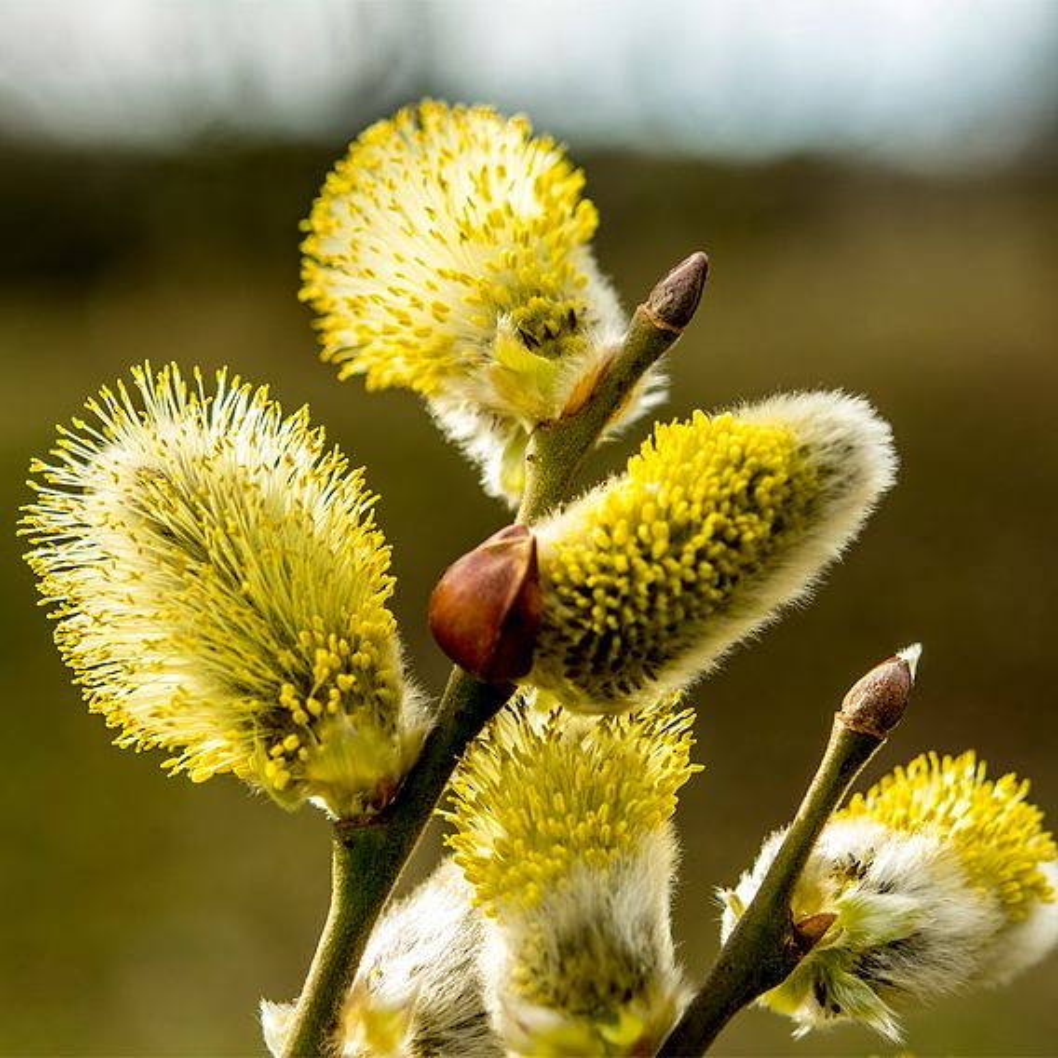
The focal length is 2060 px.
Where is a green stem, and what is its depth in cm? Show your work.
Position in the image: (466, 695)
Endpoints: (287, 1053), (695, 254)
Size in pixels = √((695 - 287)² + (1053 - 254)²) = 897 px
Actual size ≈ 5.3 cm
Depth = focal length · actual size / size in pixels = 2060 · 5.3 / 897 = 12.2 cm
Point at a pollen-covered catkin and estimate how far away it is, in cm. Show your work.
Position in the image: (228, 593)
Endpoints: (94, 399), (373, 809)
Size in pixels = √((373 - 94)² + (809 - 399)²) = 496 px
Actual size ≈ 3.0 cm
Depth = focal length · actual size / size in pixels = 2060 · 3.0 / 496 = 12.5 cm
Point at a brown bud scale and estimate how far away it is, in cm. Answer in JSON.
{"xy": [490, 608], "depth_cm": 11.3}
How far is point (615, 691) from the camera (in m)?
0.115
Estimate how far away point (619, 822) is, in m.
0.120
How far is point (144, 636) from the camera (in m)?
0.124
